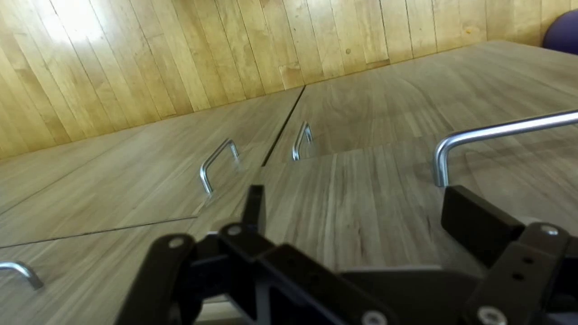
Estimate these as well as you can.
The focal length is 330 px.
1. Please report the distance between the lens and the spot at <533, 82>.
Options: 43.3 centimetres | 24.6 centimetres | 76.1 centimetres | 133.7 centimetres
43.3 centimetres
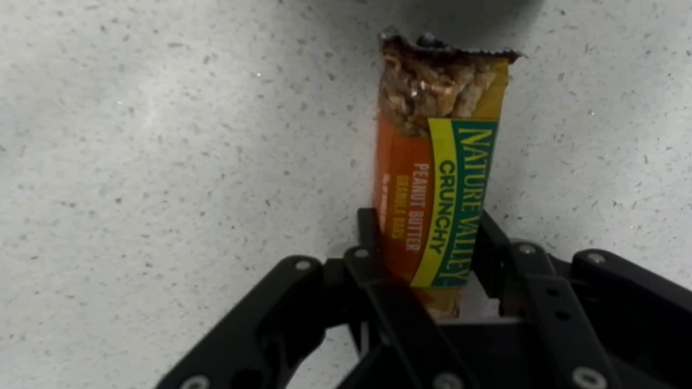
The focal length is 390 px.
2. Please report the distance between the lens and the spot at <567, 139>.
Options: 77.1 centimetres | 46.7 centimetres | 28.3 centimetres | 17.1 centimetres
17.1 centimetres
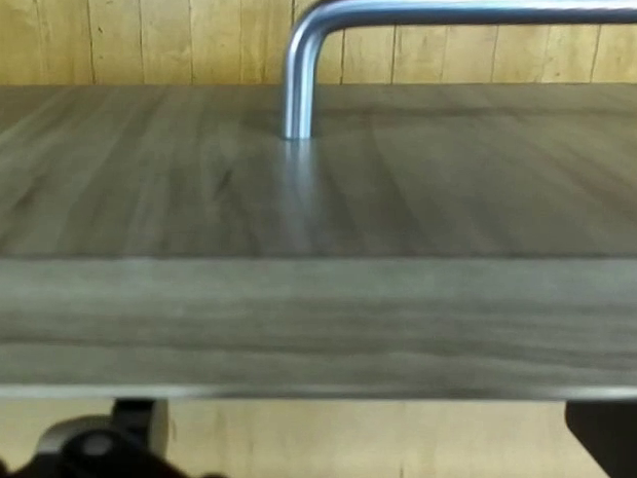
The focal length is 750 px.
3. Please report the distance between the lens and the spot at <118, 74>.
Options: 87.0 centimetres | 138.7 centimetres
87.0 centimetres
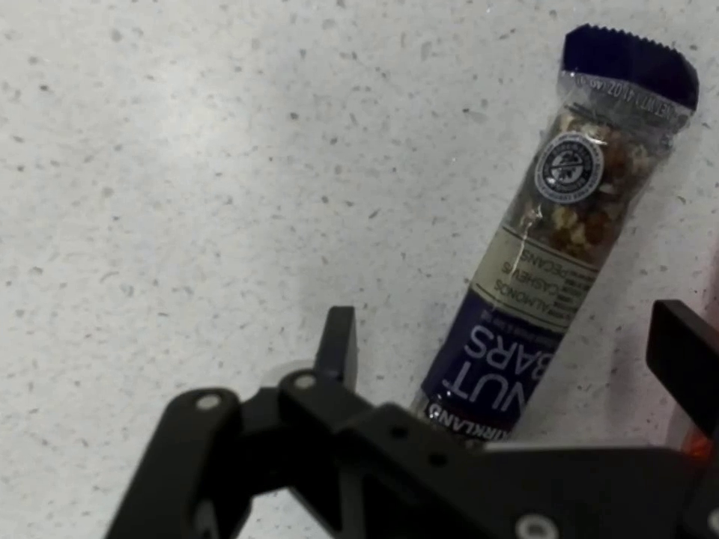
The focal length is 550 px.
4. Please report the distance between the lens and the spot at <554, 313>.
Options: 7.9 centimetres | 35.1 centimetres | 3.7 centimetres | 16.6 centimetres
16.6 centimetres
